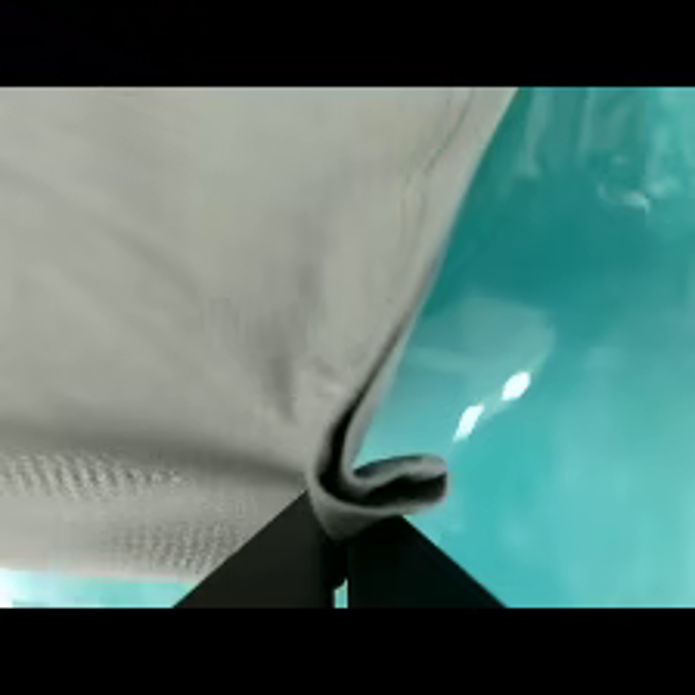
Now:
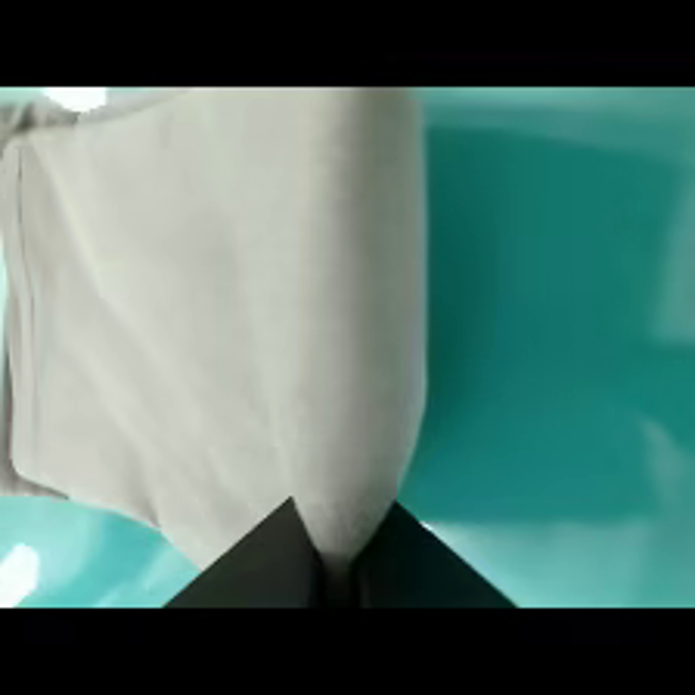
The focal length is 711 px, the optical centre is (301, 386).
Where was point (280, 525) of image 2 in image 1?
on the gripper
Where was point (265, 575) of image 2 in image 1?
on the gripper
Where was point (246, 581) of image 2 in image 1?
on the gripper
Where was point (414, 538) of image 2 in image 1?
on the gripper
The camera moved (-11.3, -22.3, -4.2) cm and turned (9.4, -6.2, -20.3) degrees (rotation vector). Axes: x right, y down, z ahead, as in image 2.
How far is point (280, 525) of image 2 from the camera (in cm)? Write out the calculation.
Match in image 1: it moves with the camera, so can't triangulate
Depth by eye ≈ 13.6 cm
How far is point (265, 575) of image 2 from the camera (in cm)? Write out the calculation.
Match in image 1: it moves with the camera, so can't triangulate
Depth by eye ≈ 11.4 cm
